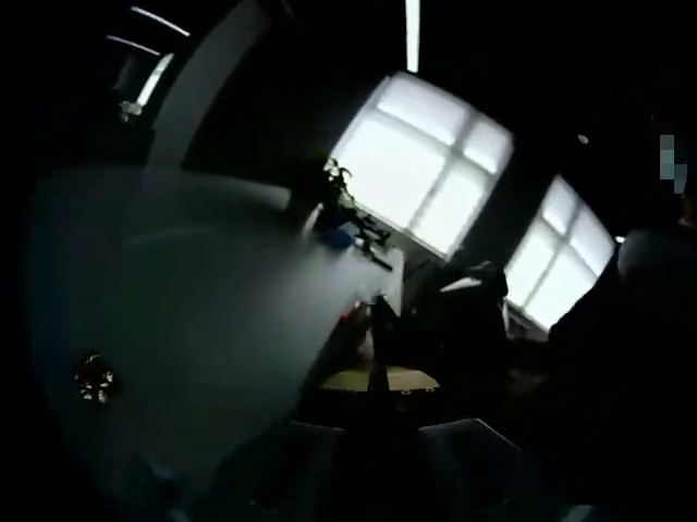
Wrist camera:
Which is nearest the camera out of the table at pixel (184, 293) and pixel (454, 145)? The table at pixel (184, 293).
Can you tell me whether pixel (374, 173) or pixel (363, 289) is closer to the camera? Pixel (363, 289).
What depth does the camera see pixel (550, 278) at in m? 2.30 metres.
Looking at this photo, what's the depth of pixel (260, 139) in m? 2.17 metres.
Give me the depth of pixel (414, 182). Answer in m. 2.26 metres.
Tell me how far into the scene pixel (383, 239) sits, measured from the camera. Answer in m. 1.57 metres.
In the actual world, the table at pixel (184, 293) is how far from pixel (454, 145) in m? 2.58 metres.
